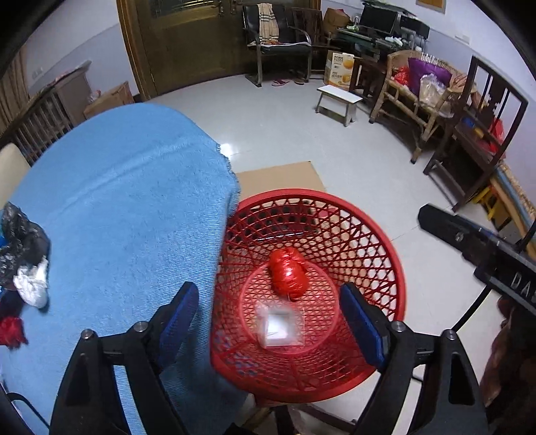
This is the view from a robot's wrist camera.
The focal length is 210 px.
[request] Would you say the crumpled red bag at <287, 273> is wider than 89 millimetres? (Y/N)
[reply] N
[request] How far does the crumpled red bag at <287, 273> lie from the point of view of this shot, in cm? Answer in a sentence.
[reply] The distance from the camera to the crumpled red bag at <287, 273> is 29.2 centimetres.
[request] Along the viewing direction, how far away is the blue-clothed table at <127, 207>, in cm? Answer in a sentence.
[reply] Relative to the camera, the blue-clothed table at <127, 207> sits at a depth of 18.2 centimetres.
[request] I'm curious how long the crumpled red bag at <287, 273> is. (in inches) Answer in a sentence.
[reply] The physical length of the crumpled red bag at <287, 273> comes to roughly 3.2 inches.
